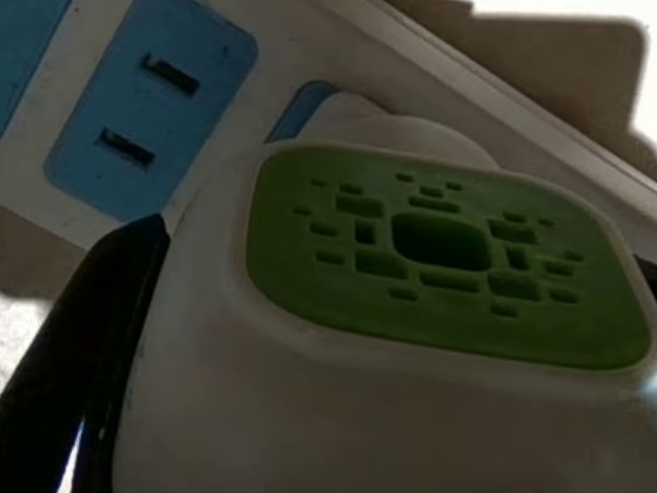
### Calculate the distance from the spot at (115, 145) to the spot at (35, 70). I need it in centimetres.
1.4

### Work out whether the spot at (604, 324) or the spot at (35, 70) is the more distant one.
spot at (35, 70)

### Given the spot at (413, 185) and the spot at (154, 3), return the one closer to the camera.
spot at (413, 185)

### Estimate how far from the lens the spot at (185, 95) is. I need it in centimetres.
13.1

